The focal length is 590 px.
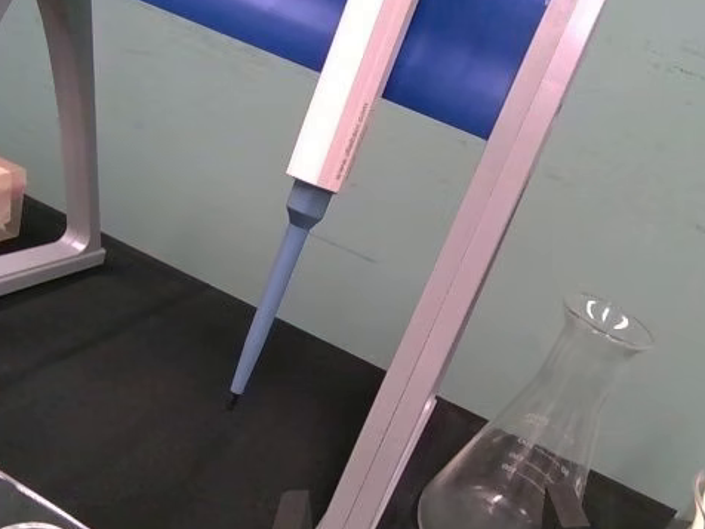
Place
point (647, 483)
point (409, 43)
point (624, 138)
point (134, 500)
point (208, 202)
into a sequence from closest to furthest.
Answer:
point (409, 43) → point (134, 500) → point (624, 138) → point (647, 483) → point (208, 202)

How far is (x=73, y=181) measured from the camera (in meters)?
0.42

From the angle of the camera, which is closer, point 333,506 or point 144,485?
point 333,506

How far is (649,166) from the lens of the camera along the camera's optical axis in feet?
1.86

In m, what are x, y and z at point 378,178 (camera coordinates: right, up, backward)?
(0.031, 0.099, -0.685)

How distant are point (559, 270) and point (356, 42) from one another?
46.9cm

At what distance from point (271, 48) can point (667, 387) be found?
1.851 ft

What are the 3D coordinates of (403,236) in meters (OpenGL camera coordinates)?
(0.061, 0.033, -0.692)

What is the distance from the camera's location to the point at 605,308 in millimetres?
265

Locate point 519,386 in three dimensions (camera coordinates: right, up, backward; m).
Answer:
(0.200, -0.145, -0.679)

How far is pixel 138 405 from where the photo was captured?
33.9cm

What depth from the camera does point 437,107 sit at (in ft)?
0.83

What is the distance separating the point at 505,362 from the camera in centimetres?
68.1

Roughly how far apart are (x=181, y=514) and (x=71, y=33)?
282mm

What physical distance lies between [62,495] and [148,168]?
2.003 ft

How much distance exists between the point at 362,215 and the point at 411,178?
77 mm

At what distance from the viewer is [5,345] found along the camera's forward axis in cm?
35.1

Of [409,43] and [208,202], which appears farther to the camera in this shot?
[208,202]

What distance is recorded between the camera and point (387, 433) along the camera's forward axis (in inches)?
10.19

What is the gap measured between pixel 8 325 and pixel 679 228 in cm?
58.3

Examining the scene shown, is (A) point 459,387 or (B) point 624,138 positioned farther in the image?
(A) point 459,387

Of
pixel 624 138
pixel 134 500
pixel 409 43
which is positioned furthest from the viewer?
pixel 624 138

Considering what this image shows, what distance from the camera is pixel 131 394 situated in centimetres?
34.4
